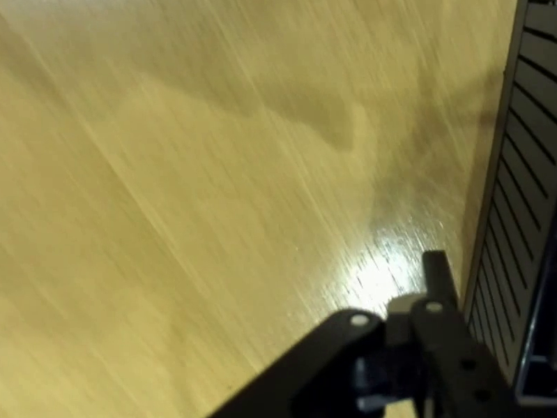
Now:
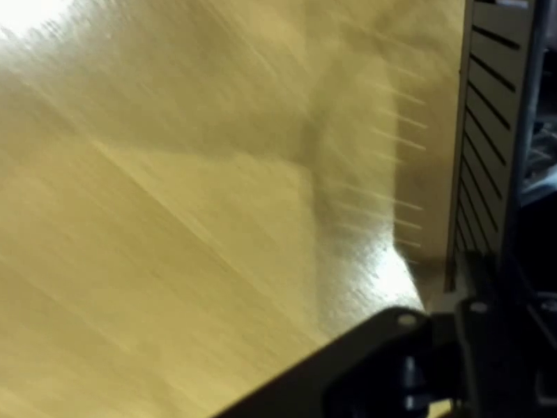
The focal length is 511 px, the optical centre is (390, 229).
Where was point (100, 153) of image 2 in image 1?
[84, 135]
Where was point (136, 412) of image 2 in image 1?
[60, 375]
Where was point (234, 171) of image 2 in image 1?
[205, 181]
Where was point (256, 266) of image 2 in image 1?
[206, 270]
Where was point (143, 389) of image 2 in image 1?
[72, 357]
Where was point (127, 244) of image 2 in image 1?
[90, 221]
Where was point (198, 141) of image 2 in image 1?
[178, 146]
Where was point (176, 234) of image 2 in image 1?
[137, 223]
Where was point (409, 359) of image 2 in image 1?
on the gripper
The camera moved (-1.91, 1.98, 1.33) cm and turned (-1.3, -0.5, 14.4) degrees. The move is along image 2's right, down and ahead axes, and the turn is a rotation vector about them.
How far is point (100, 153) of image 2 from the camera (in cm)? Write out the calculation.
Match in image 1: (84, 135)
Lens distortion: small
Corrected for the turn = (84, 135) rotated by (1.3, 0.5, -14.4) degrees = (74, 202)
Shift in y = 202 - 153 = 49 px
Pixels from centre = 202 - 229 = -27 px
Depth = (focal length · move down - pixels from centre · move ahead) / shift = (511 · 1.98 - (-27) · 1.33) / 49 = (1011.78 - (-35.91)) / 49 = 1047.69 / 49 = 21.4 cm
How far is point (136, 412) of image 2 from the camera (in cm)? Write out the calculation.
Match in image 1: (60, 375)
Lens distortion: small
Corrected for the turn = (60, 375) rotated by (1.3, 0.5, -14.4) degrees = (113, 438)
Shift in y = 438 - 412 = 26 px
Pixels from centre = 438 - 229 = 209 px
Depth = (focal length · move down - pixels from centre · move ahead) / shift = (511 · 1.98 - 209 · 1.33) / 26 = (1011.78 - 277.97) / 26 = 733.81 / 26 = 28.2 cm
